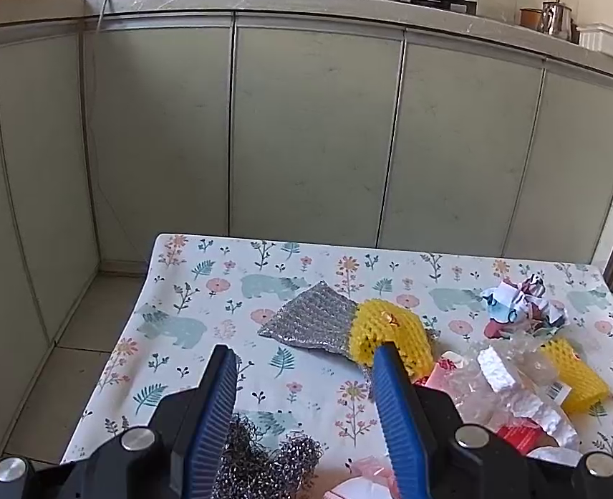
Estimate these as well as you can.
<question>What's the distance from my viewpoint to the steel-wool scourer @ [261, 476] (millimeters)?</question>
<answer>about 209 mm</answer>
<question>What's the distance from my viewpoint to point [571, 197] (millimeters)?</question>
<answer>about 1167 mm</answer>
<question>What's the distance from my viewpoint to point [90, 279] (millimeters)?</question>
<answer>about 1131 mm</answer>
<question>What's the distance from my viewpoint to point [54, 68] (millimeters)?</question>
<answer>about 789 mm</answer>
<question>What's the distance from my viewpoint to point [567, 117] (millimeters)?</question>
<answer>about 1046 mm</answer>
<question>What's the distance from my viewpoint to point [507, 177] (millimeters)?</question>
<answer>about 1131 mm</answer>
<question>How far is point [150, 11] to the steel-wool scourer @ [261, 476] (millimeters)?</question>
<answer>about 1001 mm</answer>
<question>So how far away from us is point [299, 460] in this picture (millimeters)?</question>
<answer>about 220 mm</answer>
